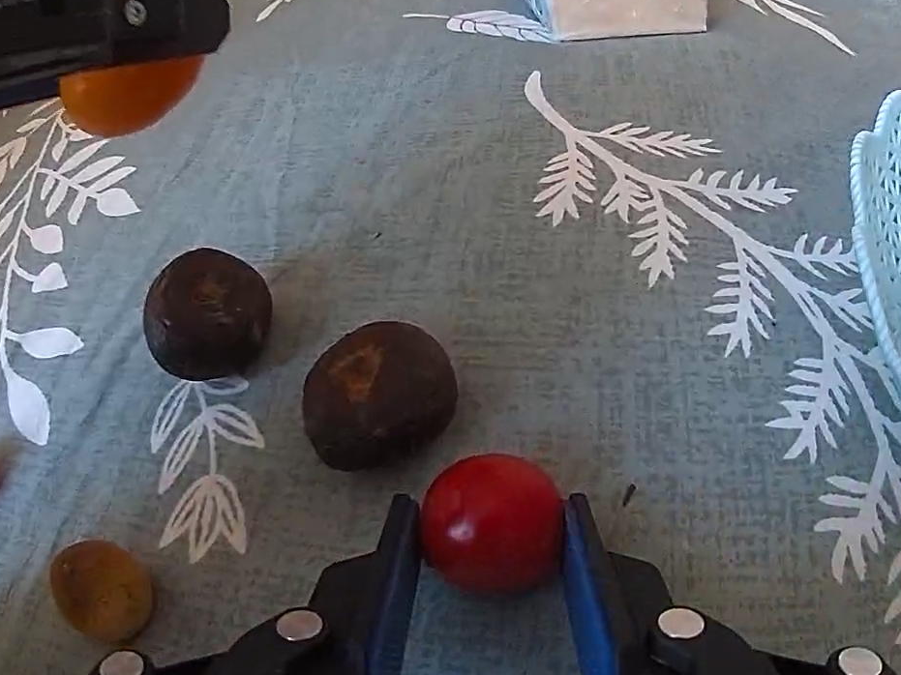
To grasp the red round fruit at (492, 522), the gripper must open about 2.8cm.
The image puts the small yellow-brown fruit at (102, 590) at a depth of 11.2cm.
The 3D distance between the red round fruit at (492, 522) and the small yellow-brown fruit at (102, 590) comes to 9.4cm.
